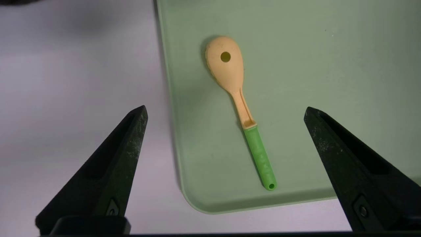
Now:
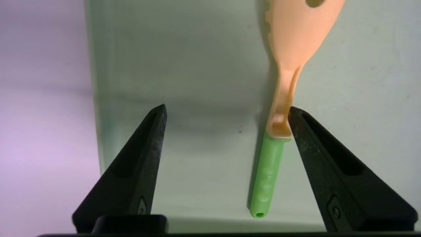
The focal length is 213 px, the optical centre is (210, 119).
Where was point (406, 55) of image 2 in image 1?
[333, 63]
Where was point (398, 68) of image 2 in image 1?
[332, 70]
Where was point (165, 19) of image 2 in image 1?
[202, 75]
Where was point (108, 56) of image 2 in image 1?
[175, 100]
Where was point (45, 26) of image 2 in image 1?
[143, 93]
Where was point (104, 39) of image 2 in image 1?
[173, 92]
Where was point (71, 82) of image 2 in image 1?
[156, 119]
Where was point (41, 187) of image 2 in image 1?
[138, 195]
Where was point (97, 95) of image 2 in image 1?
[170, 123]
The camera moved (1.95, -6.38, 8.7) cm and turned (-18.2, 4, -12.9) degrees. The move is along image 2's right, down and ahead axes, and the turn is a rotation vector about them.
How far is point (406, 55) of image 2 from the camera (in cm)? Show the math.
In image 1: (333, 63)
Lens distortion: small
With the camera's turn undone = (333, 63) rotated by (18.2, -4, 12.9) degrees = (345, 18)
Shift in x = 345 - 406 = -61 px
Pixels from centre = 345 - 210 = 135 px
Depth = (focal length * move right - pixels from centre * move ahead) / shift = (213 * 1.95 - 135 * 8.7) / (-61) = (415.35 - 1174.5) / (-61) = -759.15 / (-61) = 12.4 cm
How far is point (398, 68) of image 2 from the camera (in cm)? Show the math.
In image 1: (332, 70)
Lens distortion: small
With the camera's turn undone = (332, 70) rotated by (18.2, -4, 12.9) degrees = (341, 26)
Shift in x = 341 - 398 = -57 px
Pixels from centre = 341 - 210 = 131 px
Depth = (focal length * move right - pixels from centre * move ahead) / shift = (213 * 1.95 - 131 * 8.7) / (-57) = (415.35 - 1139.7) / (-57) = -724.35 / (-57) = 12.7 cm
